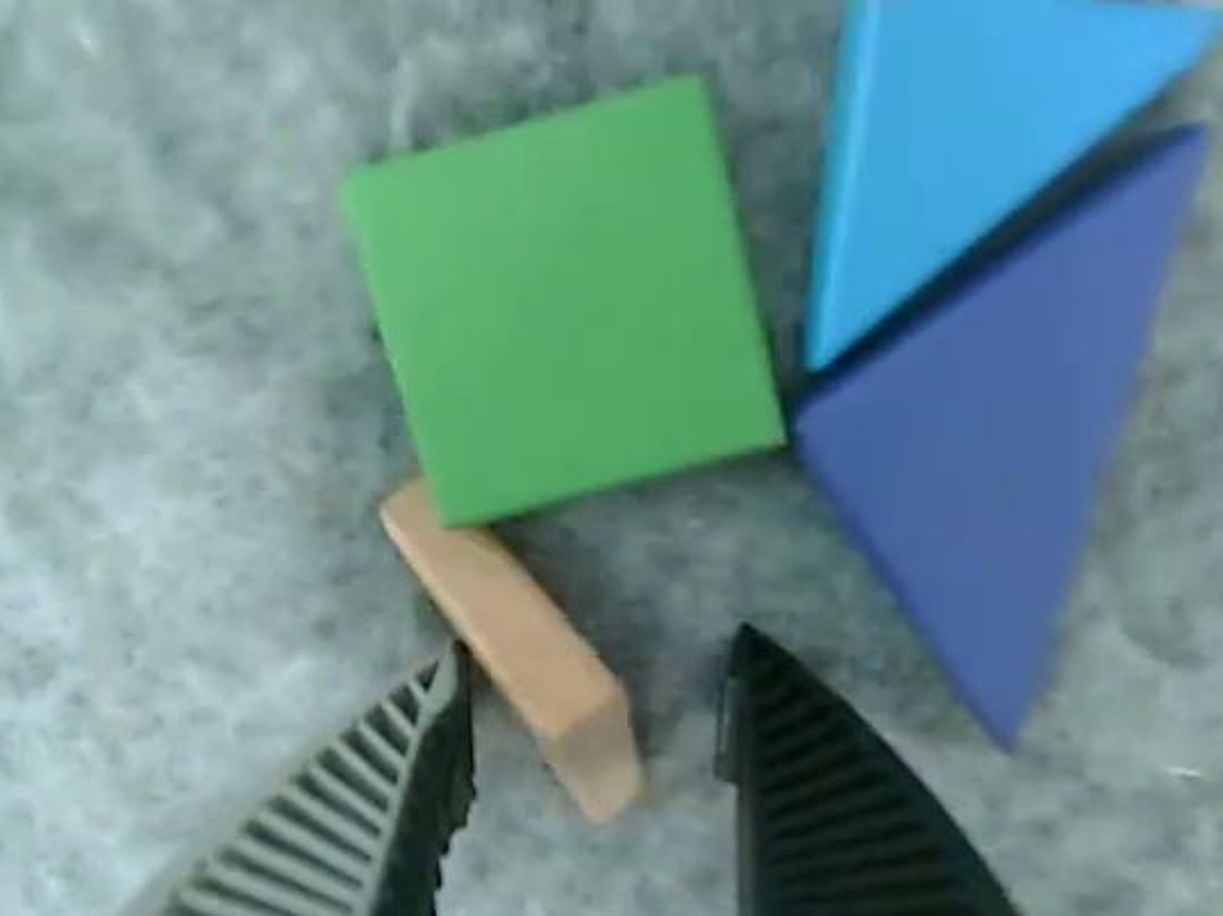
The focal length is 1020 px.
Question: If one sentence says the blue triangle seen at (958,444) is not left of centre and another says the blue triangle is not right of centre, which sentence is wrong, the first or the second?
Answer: the second

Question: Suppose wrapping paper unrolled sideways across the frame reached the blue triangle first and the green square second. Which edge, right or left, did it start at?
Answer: right

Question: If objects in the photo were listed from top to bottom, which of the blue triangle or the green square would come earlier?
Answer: the green square

